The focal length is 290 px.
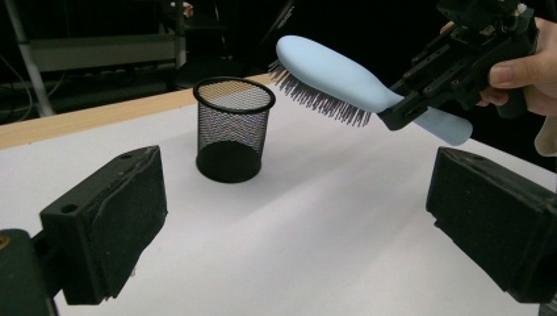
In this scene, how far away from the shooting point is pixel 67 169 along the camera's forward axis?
31.8 cm

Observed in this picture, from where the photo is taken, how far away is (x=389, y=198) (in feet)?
1.196

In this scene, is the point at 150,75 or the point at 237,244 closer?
the point at 237,244

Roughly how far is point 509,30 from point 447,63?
57 millimetres

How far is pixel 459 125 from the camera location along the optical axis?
29.0cm

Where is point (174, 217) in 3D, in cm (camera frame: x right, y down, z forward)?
(-10.4, 6.1, 28.6)

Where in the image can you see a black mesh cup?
(233, 128)

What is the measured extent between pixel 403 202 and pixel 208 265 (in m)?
0.252

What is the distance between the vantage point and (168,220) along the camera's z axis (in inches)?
11.13

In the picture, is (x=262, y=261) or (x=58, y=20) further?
(x=58, y=20)

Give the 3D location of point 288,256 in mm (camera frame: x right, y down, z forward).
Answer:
(11, 94, 270)

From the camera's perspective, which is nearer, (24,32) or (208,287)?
(208,287)

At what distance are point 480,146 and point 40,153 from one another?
681 millimetres

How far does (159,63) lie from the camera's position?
2.242m

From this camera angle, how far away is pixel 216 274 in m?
0.244

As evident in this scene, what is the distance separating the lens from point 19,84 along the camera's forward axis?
1612mm

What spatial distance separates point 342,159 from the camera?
0.419 metres

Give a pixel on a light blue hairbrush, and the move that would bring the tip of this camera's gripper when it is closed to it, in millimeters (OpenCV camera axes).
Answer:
(335, 73), offset (42, -83, 145)

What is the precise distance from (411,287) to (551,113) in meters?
0.221
